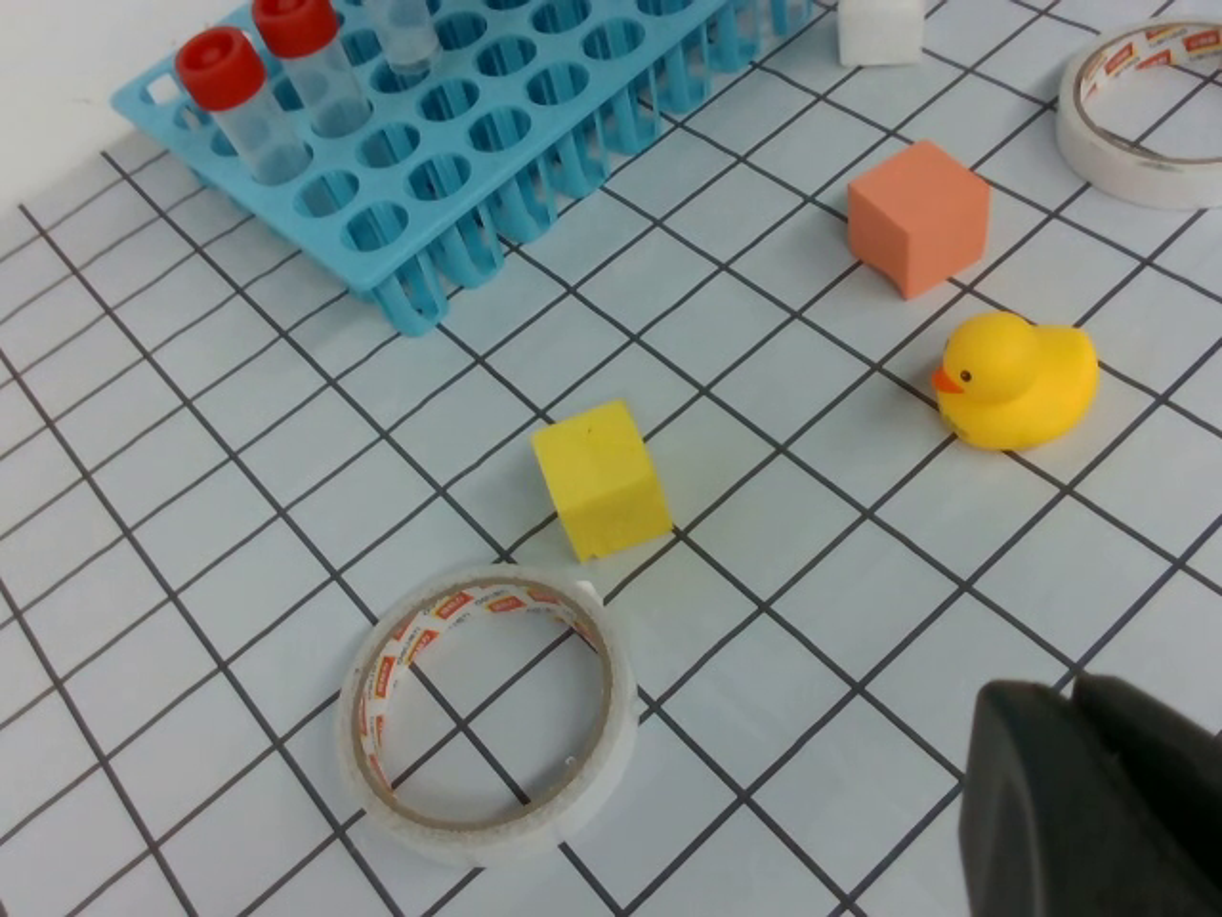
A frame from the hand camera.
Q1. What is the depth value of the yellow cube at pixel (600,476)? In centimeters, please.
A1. About 37.0 centimeters

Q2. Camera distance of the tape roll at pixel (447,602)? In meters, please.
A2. About 0.379 meters

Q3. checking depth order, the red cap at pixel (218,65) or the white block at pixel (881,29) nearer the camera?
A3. The red cap

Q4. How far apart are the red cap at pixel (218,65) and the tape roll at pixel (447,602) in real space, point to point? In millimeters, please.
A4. About 216 millimeters

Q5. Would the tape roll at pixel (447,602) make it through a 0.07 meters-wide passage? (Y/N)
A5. N

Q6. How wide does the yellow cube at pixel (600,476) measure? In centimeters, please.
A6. About 3.2 centimeters

